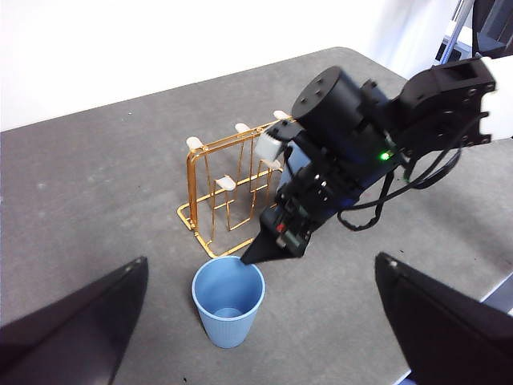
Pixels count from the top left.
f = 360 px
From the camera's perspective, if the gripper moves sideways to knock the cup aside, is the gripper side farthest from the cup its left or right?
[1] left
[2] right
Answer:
[2] right
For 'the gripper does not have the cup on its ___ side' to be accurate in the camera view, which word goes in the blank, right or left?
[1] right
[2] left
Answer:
[1] right
